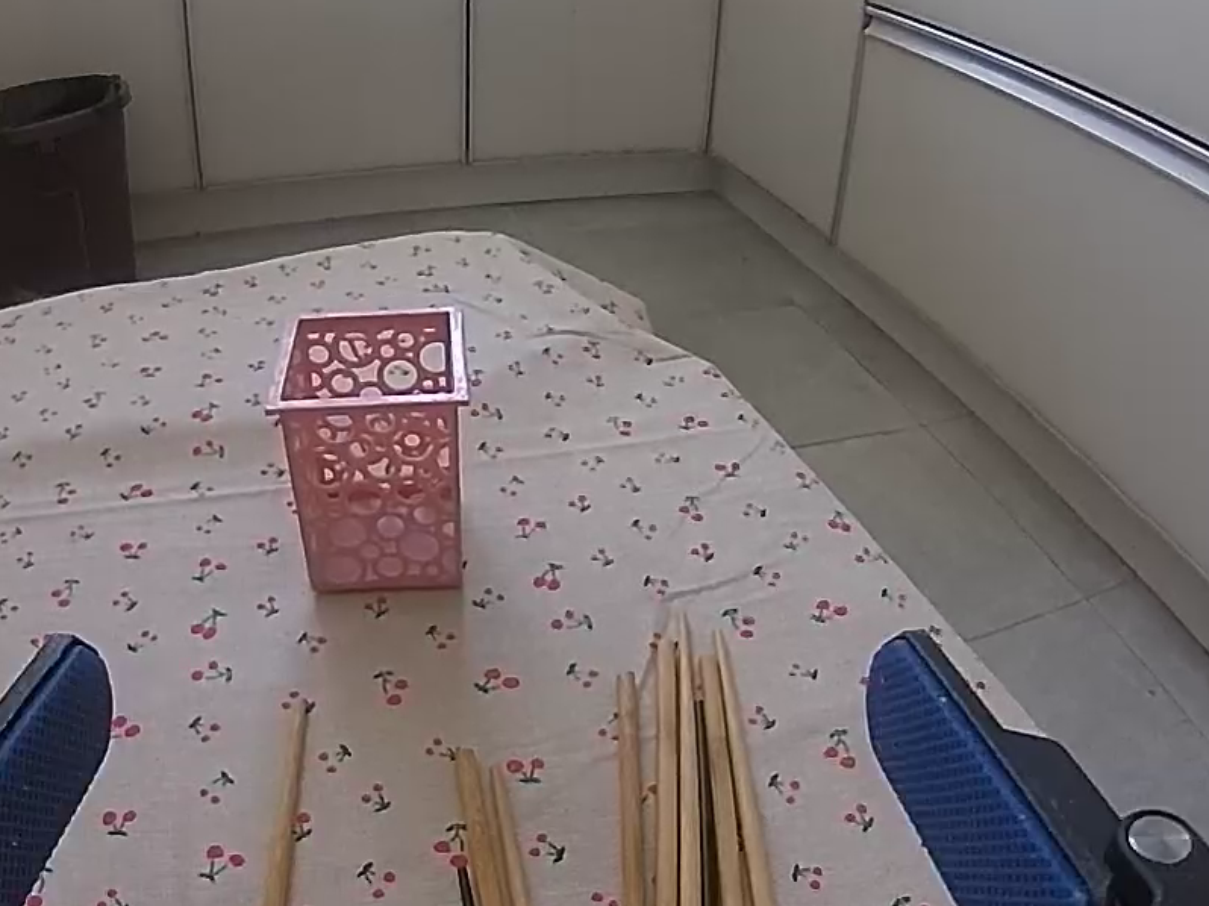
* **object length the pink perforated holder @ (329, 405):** 121 millimeters
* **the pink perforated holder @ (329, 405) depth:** 350 millimeters
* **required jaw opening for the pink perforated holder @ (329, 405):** 68 millimeters
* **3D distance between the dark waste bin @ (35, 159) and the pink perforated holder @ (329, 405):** 809 millimeters
